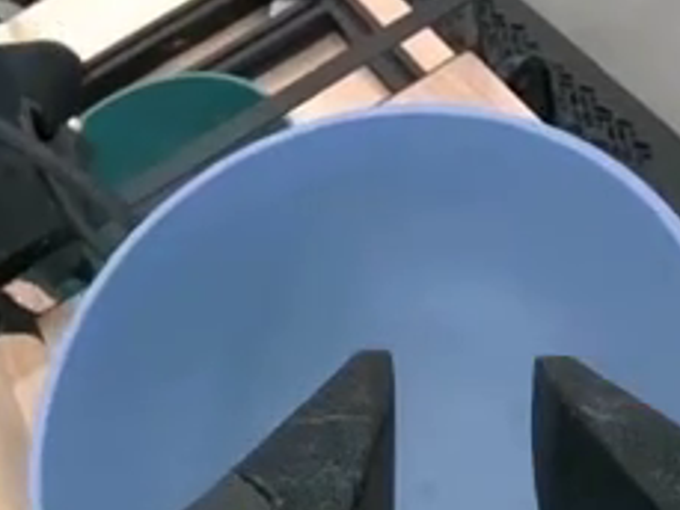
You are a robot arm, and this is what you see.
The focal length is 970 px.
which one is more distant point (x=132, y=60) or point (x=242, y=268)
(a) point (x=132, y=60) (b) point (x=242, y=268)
(a)
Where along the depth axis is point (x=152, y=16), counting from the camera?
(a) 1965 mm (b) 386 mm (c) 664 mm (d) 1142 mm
(c)
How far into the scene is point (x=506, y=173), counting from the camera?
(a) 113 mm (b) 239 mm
(b)
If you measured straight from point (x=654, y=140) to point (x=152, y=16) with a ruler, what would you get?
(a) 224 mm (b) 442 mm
(b)
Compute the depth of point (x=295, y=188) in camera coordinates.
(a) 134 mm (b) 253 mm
(b)
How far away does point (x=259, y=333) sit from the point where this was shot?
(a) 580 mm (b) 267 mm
(b)
